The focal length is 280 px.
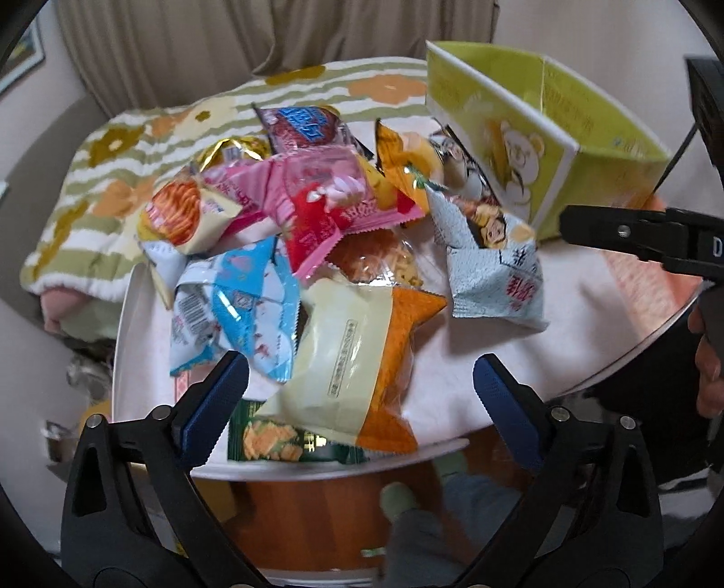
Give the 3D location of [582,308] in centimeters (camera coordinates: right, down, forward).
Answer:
(20.9, 3.0, 20.4)

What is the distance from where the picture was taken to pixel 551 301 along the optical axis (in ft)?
0.696

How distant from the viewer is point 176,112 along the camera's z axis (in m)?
0.992

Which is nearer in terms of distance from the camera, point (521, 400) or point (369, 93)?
point (521, 400)

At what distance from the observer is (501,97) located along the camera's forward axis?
197 millimetres

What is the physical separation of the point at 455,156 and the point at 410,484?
2.953ft

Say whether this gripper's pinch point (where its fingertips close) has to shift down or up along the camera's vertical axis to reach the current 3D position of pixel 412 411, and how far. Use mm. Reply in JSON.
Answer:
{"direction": "down", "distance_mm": 60}

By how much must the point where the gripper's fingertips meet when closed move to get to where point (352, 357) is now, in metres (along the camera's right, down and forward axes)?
(-0.005, 0.009, 0.018)

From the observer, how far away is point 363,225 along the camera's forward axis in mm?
203

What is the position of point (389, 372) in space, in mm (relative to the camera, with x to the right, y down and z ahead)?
(15, 53, 149)

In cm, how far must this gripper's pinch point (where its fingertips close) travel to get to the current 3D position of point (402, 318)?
4.2

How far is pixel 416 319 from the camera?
0.169m

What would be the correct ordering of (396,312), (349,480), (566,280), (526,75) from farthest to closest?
1. (349,480)
2. (526,75)
3. (566,280)
4. (396,312)

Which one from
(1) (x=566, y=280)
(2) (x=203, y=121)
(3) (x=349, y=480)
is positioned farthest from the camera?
(2) (x=203, y=121)

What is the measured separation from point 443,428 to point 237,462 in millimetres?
147

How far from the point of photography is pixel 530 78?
0.351 meters

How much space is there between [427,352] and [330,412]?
0.300ft

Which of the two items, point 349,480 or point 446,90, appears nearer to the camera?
point 446,90

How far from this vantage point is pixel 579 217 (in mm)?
92

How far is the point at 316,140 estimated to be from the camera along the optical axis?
0.277m

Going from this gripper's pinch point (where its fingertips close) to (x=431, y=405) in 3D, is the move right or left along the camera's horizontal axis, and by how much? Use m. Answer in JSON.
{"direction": "right", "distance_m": 0.049}

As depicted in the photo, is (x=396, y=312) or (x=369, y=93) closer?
(x=396, y=312)

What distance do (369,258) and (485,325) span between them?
108 mm

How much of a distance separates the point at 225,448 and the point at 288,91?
1151 mm

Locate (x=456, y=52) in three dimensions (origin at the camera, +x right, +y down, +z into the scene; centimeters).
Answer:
(15.1, -36.0, 32.0)

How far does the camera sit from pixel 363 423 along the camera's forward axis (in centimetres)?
13.9

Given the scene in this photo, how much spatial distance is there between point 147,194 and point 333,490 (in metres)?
1.078
